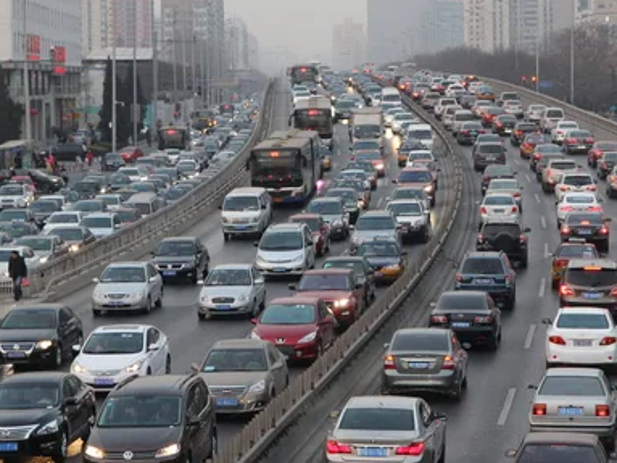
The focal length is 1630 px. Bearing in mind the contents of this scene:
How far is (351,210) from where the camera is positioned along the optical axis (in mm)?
61375

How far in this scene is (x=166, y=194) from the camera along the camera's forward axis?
7031cm

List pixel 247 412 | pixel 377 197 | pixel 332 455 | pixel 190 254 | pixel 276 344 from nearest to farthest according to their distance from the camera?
pixel 332 455, pixel 247 412, pixel 276 344, pixel 190 254, pixel 377 197

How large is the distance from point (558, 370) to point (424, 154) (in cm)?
5366

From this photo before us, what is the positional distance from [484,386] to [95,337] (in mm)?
7496

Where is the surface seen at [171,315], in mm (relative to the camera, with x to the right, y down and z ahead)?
(-3494, 2138, 41656)

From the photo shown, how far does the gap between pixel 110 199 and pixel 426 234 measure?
17429mm

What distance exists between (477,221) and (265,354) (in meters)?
34.4

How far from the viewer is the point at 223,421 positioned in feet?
89.6

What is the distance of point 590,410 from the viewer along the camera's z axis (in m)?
24.4

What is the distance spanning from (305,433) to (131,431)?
5.12 m

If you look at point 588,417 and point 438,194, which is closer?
point 588,417

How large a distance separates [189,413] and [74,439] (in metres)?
3.54

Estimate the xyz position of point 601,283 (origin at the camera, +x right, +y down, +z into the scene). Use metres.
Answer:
(7.04, 1.24, 39.19)

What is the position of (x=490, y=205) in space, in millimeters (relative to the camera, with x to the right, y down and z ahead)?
(6304, -893, 56534)

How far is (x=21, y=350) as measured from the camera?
109 ft

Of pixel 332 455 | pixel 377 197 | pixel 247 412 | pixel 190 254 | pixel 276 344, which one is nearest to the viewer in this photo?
pixel 332 455

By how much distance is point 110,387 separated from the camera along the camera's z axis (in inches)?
1157

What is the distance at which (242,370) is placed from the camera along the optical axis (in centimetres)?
2766

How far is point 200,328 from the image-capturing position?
3919cm

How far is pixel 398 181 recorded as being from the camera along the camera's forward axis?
228 feet

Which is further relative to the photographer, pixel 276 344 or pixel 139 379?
pixel 276 344

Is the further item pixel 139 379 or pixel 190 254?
pixel 190 254
